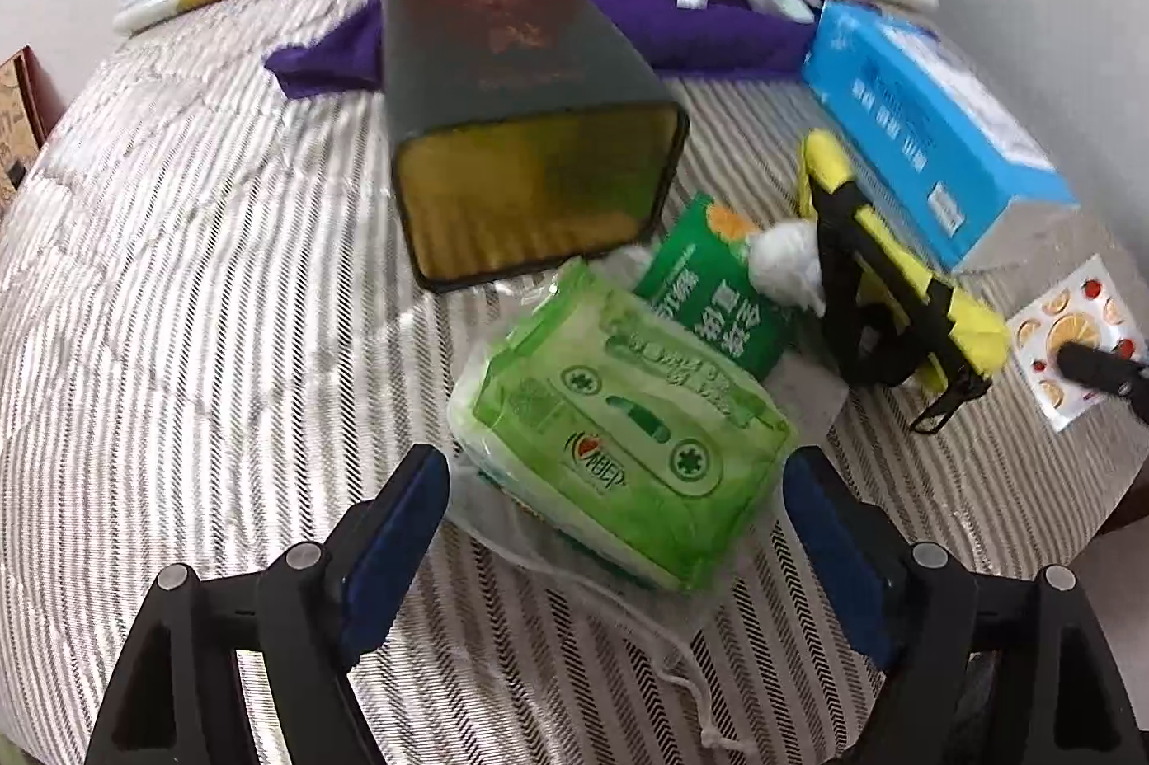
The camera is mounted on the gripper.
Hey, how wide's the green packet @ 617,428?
2.7 in
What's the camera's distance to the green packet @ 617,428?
4.1 in
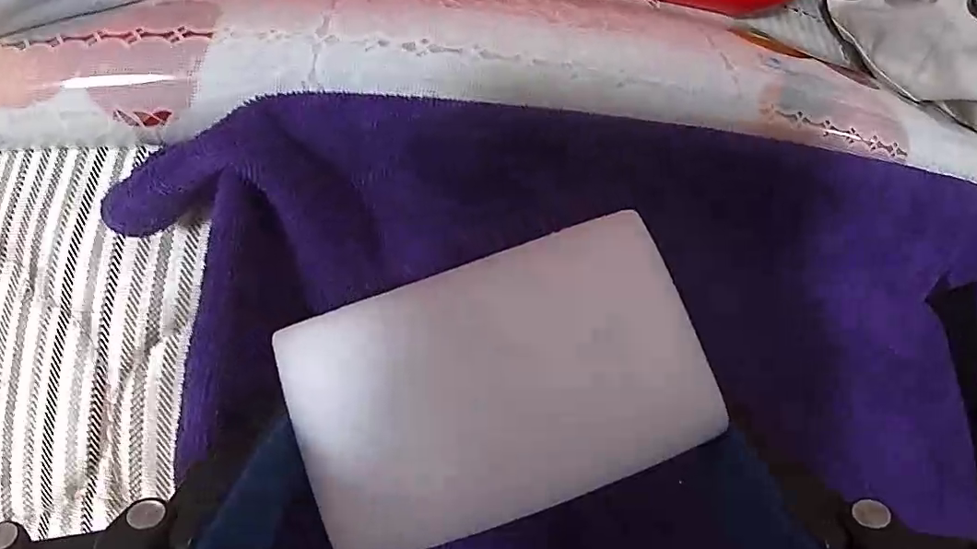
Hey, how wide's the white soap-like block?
1.9 in
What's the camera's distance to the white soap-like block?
4.0 in
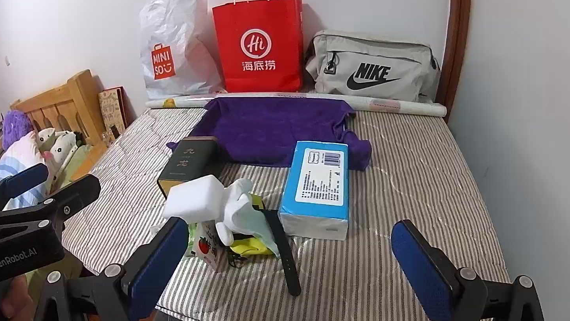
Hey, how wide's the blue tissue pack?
3.5 in
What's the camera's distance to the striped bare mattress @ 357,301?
10.1 in
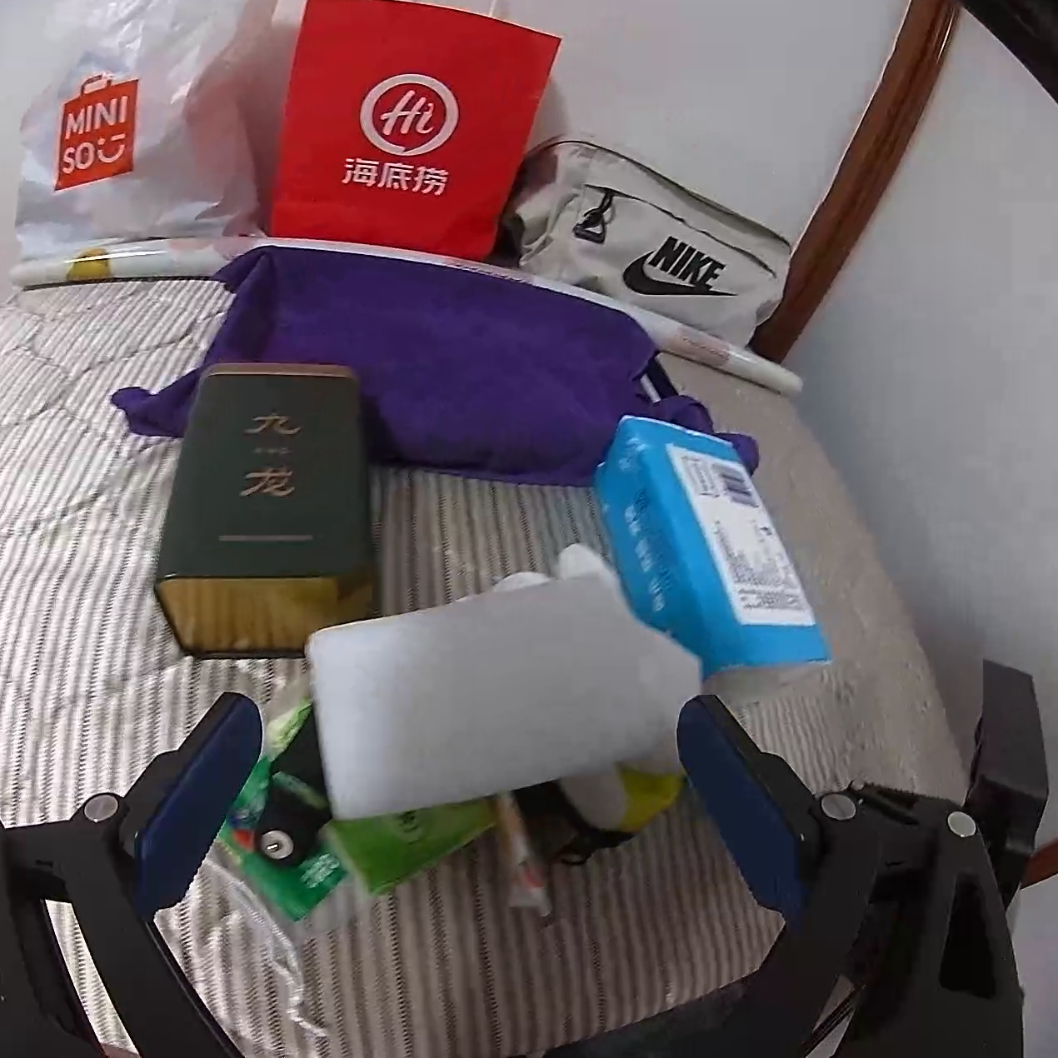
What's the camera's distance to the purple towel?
14.0 in
